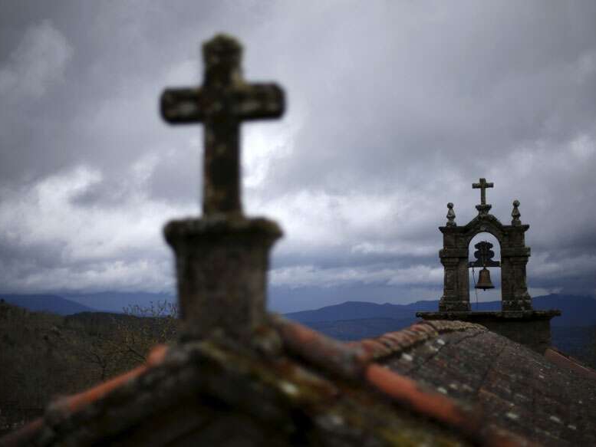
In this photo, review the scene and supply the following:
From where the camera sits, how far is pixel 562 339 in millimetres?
72529

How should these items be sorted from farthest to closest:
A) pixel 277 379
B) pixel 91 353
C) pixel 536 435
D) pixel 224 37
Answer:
pixel 91 353 → pixel 536 435 → pixel 224 37 → pixel 277 379

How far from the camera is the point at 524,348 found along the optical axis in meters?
11.8

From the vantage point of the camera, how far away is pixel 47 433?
127 inches

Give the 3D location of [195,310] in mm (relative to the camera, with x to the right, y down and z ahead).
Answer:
(-540, 462, 2831)

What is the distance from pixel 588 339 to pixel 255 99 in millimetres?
50532

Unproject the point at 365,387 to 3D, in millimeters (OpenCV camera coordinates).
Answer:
(368, 894, 2904)

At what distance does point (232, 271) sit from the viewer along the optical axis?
2.80 m

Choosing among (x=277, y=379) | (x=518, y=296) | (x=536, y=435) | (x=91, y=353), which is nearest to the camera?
(x=277, y=379)

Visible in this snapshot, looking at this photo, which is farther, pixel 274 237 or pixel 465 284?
pixel 465 284

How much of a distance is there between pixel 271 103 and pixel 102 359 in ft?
105

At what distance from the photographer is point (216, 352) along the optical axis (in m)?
2.68

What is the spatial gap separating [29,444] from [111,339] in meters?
35.1

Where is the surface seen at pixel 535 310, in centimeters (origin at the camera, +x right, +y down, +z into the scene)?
(666, 246, 1492)

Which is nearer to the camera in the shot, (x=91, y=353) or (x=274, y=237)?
(x=274, y=237)

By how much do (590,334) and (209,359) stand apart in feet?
169

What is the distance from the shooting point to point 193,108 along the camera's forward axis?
3.14 meters

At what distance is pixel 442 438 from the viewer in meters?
2.78

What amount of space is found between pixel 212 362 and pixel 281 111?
1.43 metres

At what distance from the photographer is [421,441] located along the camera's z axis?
8.44ft

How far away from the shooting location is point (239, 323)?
2767mm

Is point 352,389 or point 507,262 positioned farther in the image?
point 507,262

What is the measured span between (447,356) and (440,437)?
354cm
